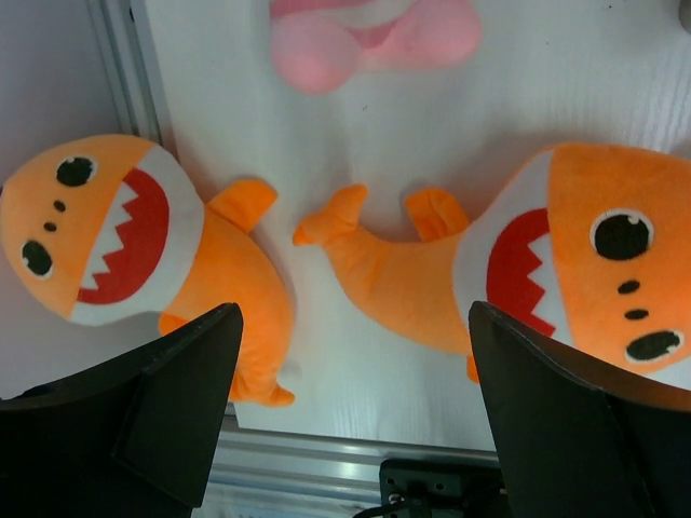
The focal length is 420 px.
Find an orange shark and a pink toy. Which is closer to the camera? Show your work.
Orange shark: pixel (111, 237), depth ≈ 23.0 cm
Pink toy: pixel (325, 40), depth ≈ 18.3 cm
Depths: 18.3 < 23.0
Closer to the camera: pink toy
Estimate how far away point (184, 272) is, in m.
0.251
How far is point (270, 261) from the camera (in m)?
0.309
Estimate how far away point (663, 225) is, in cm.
17.2
